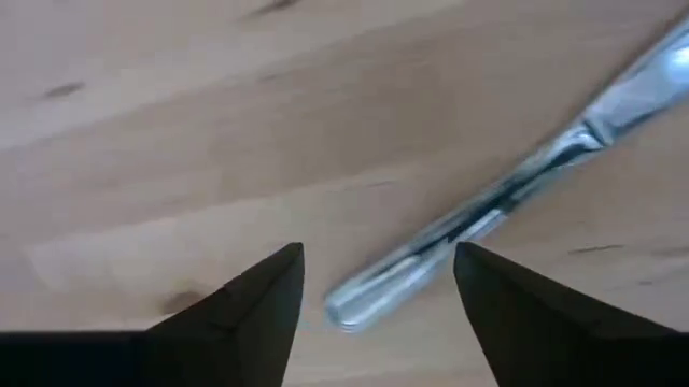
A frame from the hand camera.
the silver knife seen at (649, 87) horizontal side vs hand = right
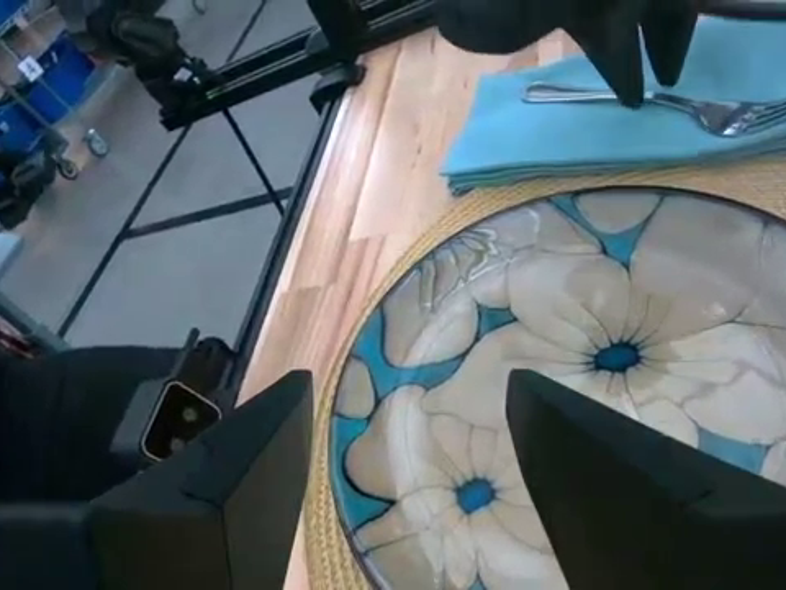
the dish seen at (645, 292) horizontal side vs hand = right
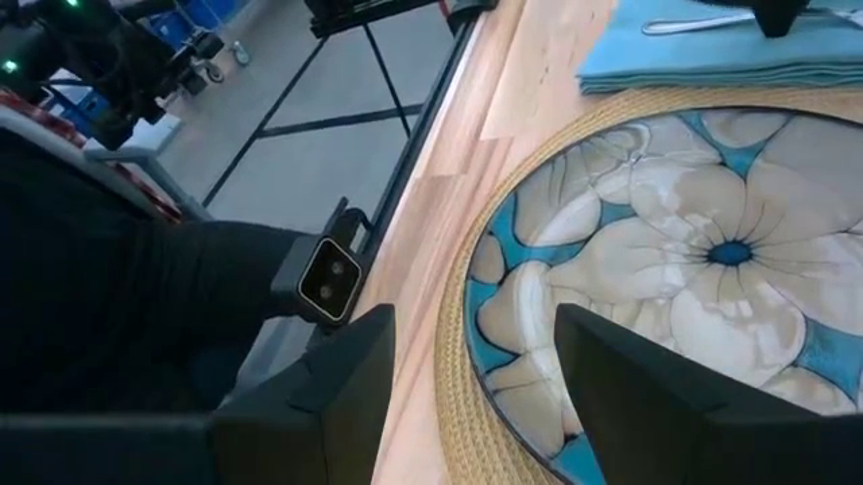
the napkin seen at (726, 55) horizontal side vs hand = right
